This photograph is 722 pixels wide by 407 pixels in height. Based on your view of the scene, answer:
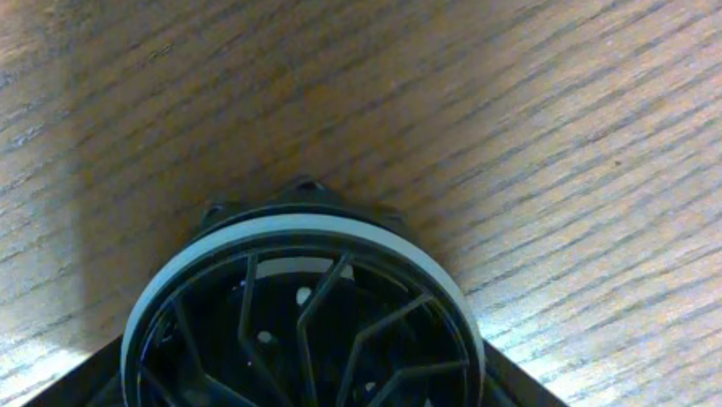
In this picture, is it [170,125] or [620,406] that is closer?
[170,125]

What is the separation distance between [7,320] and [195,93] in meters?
0.055

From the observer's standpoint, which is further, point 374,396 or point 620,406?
point 620,406

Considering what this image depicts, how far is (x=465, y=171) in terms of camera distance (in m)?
0.091

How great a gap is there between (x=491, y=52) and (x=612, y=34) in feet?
0.063

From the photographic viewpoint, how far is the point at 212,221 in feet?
0.274

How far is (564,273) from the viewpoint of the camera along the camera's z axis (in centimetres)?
9.9

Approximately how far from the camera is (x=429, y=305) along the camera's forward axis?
3.16 inches

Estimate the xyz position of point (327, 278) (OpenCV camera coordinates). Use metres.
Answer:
(-0.005, 0.011, 0.077)

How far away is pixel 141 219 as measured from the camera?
87mm

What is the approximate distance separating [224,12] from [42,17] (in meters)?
0.028

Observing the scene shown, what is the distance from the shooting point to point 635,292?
102 mm

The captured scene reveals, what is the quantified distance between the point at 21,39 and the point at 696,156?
0.112 metres

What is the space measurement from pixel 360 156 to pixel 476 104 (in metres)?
0.021

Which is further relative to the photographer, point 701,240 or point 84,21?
point 701,240

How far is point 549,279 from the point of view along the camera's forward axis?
0.327 ft

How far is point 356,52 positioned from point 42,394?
0.212ft

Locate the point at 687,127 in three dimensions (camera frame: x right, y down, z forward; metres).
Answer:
(0.054, -0.013, 0.093)

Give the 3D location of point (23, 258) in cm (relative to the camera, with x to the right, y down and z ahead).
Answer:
(-6.0, 1.0, 8.7)

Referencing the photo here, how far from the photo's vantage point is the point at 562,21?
8.4 cm

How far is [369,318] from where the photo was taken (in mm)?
81
